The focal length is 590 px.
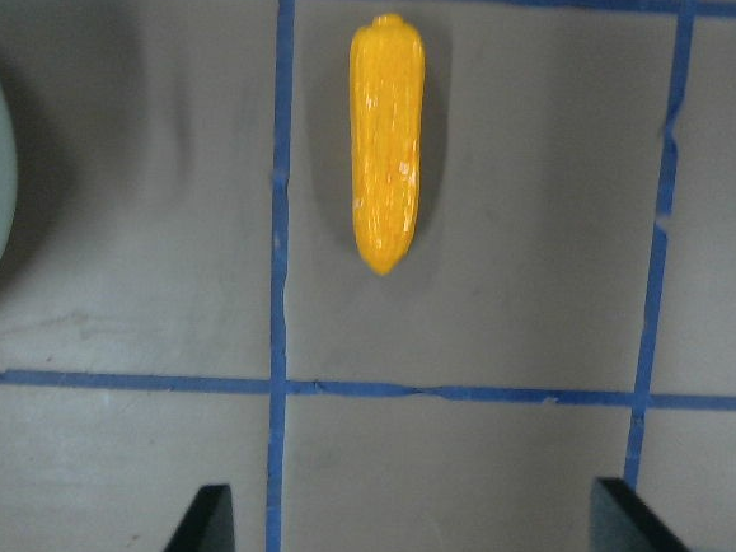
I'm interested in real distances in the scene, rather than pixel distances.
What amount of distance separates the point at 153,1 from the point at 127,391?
0.238 meters

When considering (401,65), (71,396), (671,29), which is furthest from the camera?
(71,396)

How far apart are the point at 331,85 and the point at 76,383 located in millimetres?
248

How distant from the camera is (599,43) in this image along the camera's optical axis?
1.137 feet

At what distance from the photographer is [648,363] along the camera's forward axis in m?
0.380

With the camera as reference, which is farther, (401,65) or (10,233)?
(10,233)

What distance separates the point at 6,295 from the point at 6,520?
15.5 centimetres

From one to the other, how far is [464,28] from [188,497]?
1.133 feet

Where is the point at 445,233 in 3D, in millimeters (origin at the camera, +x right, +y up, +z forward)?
(48, 26, 365)

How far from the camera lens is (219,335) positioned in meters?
0.374

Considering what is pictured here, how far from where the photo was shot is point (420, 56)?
322mm

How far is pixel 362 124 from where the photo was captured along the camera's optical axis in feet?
1.058

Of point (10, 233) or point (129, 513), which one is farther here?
point (129, 513)

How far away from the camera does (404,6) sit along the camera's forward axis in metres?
0.343

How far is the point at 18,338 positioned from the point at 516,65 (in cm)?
35.2

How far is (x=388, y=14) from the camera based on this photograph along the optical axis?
1.066 feet

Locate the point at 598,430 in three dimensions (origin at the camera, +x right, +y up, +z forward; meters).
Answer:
(0.152, -0.102, 0.387)

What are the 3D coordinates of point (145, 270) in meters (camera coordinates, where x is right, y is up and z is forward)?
(-0.139, 0.004, 0.366)

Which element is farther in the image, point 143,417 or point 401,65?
point 143,417

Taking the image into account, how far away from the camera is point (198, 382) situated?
1.241ft

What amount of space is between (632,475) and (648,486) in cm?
1.4

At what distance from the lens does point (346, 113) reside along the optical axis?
35.2 cm

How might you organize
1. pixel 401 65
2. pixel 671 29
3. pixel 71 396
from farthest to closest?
pixel 71 396
pixel 671 29
pixel 401 65
